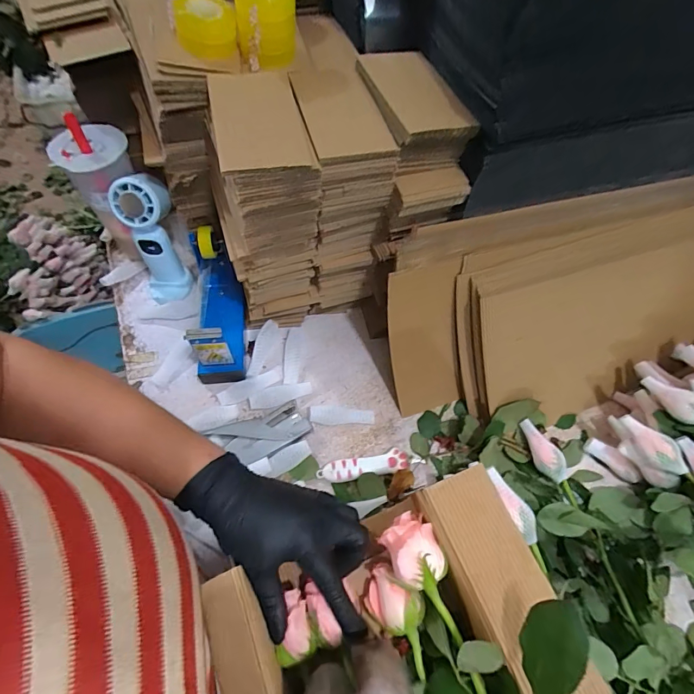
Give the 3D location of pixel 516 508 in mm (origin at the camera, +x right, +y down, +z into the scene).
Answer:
(178, 170, 415)

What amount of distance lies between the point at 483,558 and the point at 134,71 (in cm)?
60.9

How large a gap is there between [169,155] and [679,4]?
20.16 inches

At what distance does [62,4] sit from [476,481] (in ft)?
2.222

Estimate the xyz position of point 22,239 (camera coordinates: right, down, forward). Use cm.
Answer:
(-99.8, -33.2, 120.9)

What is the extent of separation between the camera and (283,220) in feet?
1.343

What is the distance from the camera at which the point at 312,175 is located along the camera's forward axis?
14.69 inches

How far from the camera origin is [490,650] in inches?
10.28

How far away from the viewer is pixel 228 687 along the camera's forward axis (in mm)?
287

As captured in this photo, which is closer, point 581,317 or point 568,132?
point 568,132

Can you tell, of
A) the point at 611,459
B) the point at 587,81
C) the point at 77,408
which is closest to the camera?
the point at 77,408

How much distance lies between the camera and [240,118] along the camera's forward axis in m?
0.530

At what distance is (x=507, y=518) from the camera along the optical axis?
302mm

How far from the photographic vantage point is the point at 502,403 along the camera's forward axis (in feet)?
1.742

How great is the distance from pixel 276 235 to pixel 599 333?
0.457 meters

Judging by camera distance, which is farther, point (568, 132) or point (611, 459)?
point (611, 459)

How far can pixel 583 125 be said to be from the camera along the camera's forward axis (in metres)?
0.408

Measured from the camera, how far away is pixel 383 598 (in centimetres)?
31.1

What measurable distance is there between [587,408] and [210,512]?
0.543m

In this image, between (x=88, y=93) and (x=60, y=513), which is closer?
(x=60, y=513)

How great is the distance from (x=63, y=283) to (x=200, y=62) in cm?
110.6

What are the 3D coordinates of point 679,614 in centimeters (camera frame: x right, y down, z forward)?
(38.8, 31.2, 45.8)

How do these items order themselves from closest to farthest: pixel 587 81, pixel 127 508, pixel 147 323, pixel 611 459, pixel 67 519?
pixel 67 519
pixel 127 508
pixel 587 81
pixel 611 459
pixel 147 323
